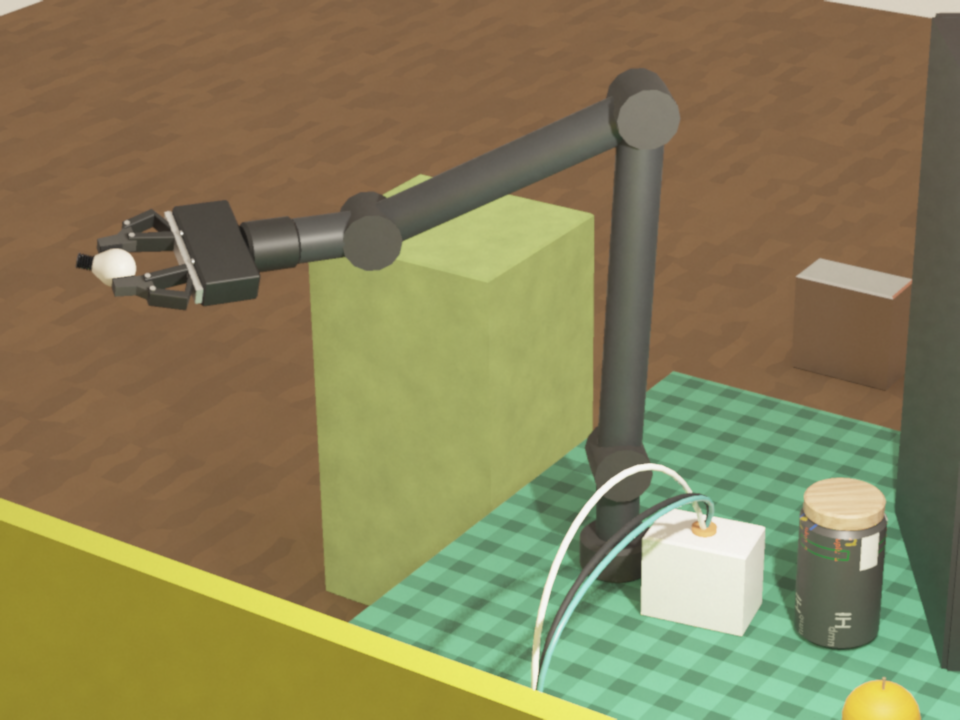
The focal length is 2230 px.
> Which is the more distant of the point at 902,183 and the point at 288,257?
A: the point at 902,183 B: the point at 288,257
A
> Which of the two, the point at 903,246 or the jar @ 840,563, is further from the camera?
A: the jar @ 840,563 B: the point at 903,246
B
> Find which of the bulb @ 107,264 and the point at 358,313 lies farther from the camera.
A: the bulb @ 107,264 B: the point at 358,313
B
